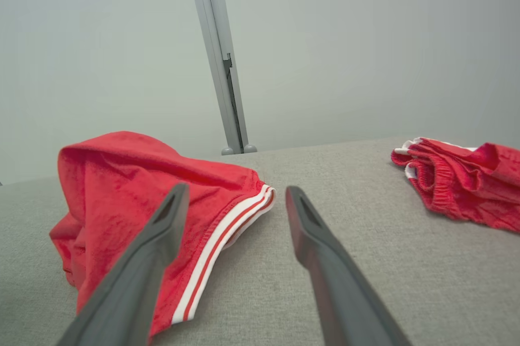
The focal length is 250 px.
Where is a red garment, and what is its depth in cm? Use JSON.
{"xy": [482, 181], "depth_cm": 21.2}
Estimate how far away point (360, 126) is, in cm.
66.8
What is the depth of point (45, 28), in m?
0.614
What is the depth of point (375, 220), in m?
0.254
